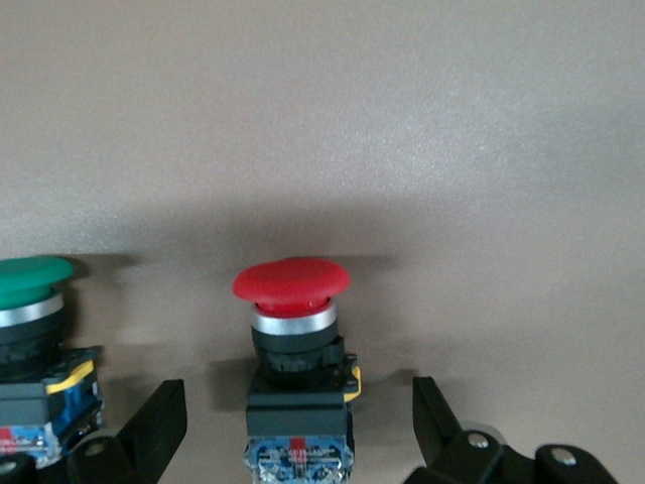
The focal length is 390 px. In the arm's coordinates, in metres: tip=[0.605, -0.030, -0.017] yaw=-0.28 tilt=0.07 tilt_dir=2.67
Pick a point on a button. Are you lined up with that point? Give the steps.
Button: at (292, 287)
Where the gripper would land: (299, 385)
Gap right in the image ≈ 0.003 m
Gap up in the image ≈ 0.049 m
Image right, in the arm's axes = (cos(yaw), sin(yaw)) = (cos(-0.28), sin(-0.28)) = (0.961, -0.276)
Image up, in the arm's axes = (-sin(yaw), cos(yaw)) = (0.276, 0.961)
Move = gap right · image right + gap up · image up = 0.003 · (0.961, -0.276) + 0.049 · (0.276, 0.961) = (0.016, 0.046) m
Target = tip + move = (0.605, -0.030) + (0.016, 0.046) = (0.621, 0.016) m
Distance to move = √(0.016² + 0.046²) = 0.049 m
Lined up (within 0.02 m)? 0.049 ≥ 0.02, so no
